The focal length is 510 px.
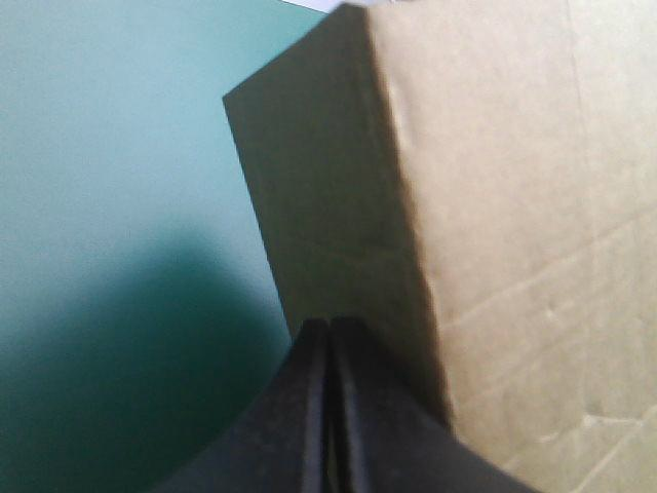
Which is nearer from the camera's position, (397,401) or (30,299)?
(397,401)

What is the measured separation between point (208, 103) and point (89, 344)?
254 mm

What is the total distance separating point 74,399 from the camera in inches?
11.69

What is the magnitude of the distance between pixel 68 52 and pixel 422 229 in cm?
40.2

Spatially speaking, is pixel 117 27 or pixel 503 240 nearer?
pixel 503 240

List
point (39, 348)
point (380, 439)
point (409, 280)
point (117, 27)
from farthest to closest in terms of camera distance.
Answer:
1. point (117, 27)
2. point (39, 348)
3. point (409, 280)
4. point (380, 439)

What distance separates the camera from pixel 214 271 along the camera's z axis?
0.403 metres

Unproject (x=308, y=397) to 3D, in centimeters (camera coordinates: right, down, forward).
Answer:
(-0.3, 2.9, 8.2)

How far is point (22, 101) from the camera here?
354 mm

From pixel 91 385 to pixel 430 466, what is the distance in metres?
0.295

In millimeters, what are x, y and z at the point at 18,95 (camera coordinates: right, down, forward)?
(-211, -87, 354)

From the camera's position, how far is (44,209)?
0.332 meters

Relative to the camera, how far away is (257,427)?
0.074 metres

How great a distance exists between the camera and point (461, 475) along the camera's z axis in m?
0.061

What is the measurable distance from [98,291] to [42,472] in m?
0.107

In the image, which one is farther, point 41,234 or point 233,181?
point 233,181

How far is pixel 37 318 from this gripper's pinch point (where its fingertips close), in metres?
0.250

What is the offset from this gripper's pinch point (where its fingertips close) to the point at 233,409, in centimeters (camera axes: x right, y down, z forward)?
(-6.7, 10.3, 24.5)

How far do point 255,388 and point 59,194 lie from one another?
0.196m

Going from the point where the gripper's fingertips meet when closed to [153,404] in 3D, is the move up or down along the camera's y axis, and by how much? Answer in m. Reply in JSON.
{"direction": "down", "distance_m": 0.085}

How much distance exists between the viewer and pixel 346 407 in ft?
0.263

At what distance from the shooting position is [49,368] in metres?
0.295

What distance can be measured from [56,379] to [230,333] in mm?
125

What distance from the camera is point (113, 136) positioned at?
1.289 ft

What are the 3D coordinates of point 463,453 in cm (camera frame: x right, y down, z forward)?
(1.8, 3.0, 6.6)

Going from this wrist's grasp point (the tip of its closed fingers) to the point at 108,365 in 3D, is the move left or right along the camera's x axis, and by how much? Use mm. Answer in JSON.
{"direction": "left", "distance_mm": 136}

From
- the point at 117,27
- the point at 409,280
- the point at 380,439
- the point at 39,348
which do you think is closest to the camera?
the point at 380,439
